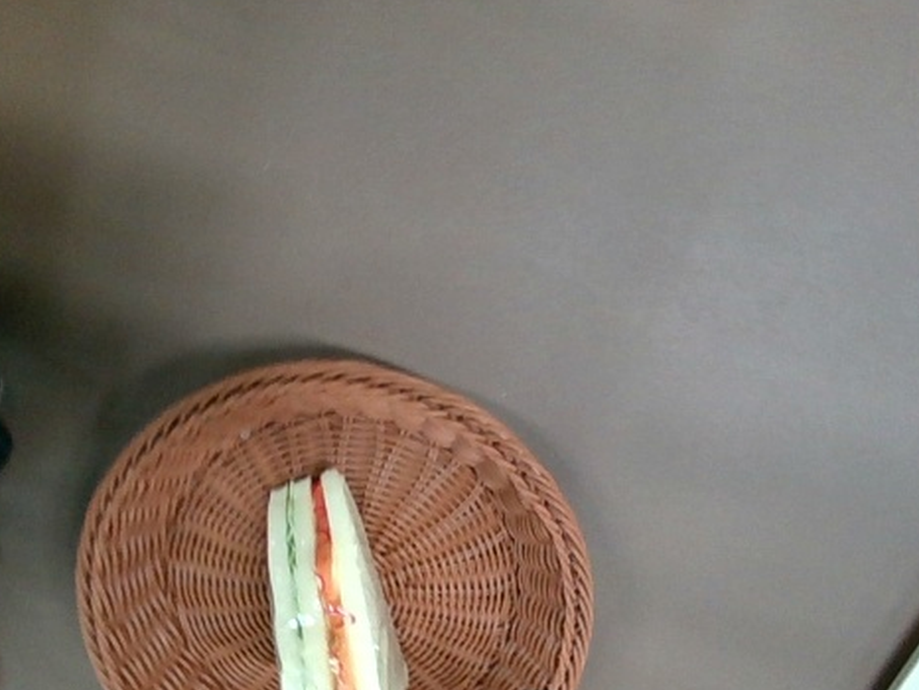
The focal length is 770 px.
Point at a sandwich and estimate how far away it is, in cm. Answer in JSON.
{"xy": [344, 673], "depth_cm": 38.0}
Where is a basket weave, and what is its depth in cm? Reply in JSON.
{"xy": [480, 554], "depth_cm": 46.3}
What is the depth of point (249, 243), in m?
0.424
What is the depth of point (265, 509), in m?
0.452
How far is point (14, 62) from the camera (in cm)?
40.0
